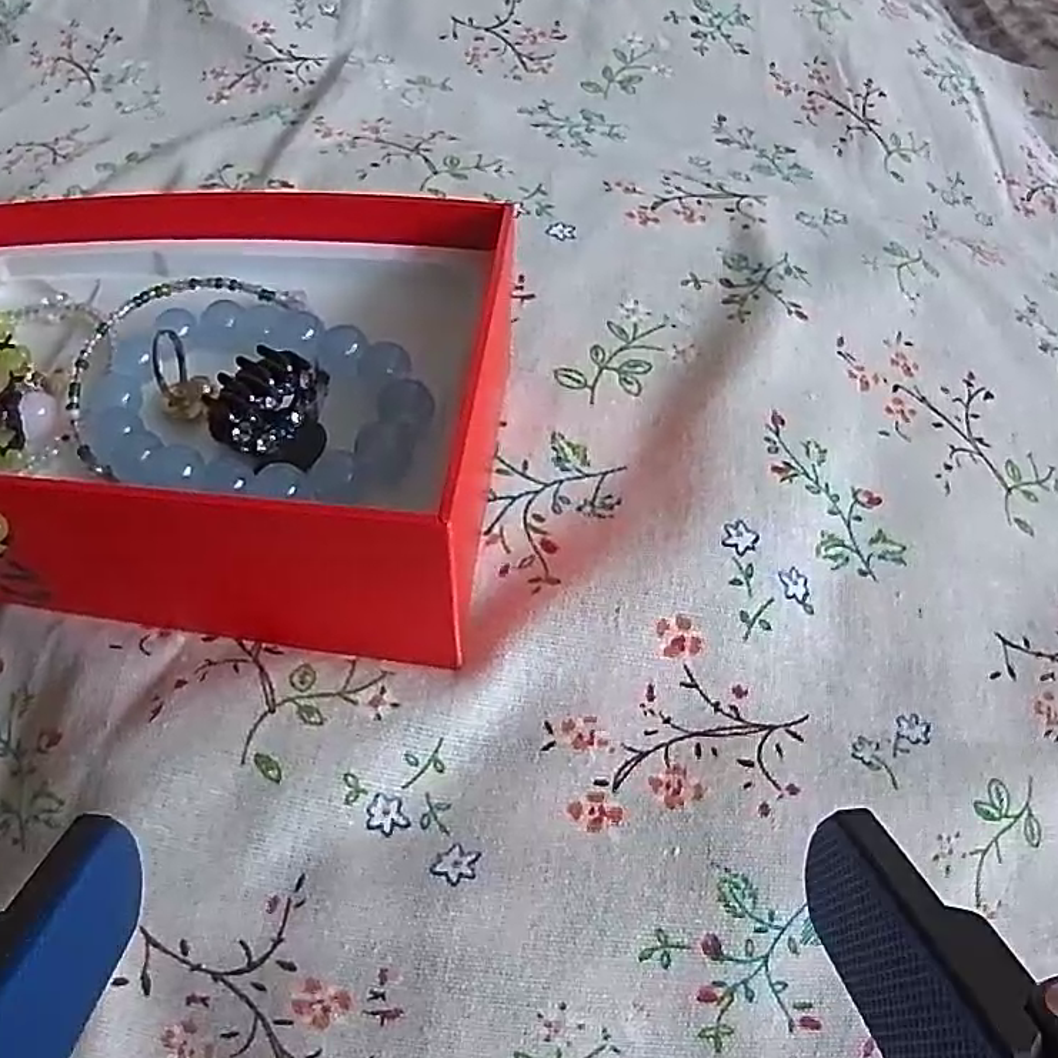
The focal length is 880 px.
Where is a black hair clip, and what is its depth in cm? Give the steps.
Position in the image: (269, 403)
Edge pixels: (265, 467), (269, 346)
Apparent size = sqrt((269 - 265)^2 + (467 - 346)^2) = 121 px
Actual size: about 2.4 cm
Distance = focal length * actual size / apparent size = 880 * 2.4 / 121 = 17.5 cm
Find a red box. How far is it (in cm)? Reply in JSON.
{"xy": [276, 570], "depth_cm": 16.4}
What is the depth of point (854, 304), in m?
0.256
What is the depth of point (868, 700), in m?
0.195
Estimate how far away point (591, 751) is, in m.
0.186
